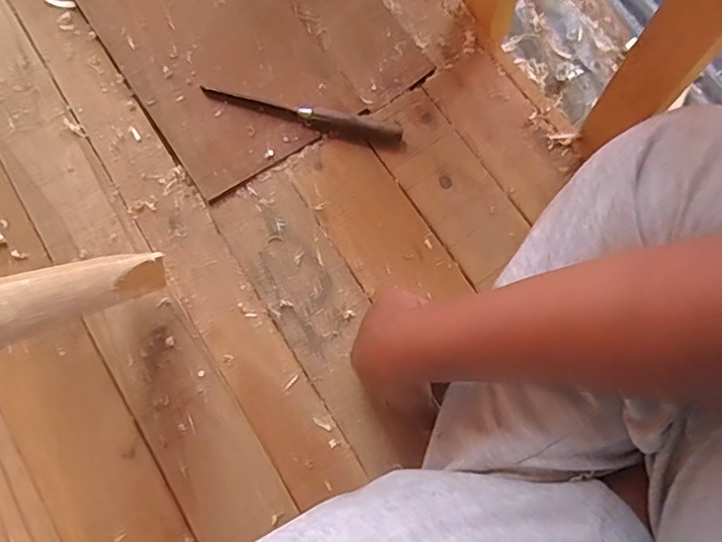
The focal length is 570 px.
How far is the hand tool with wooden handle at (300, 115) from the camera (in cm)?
59.0
